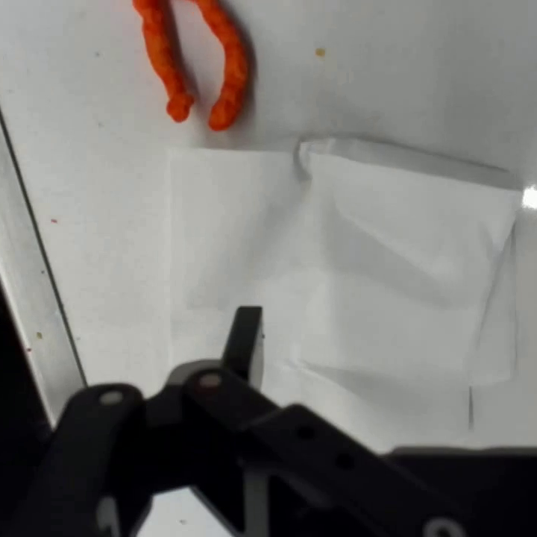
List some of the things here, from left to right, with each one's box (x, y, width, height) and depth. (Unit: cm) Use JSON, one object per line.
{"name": "orange twisted cord", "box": [133, 0, 115, 131], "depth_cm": 17.7}
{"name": "white paper napkin", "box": [169, 139, 350, 311], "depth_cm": 20.7}

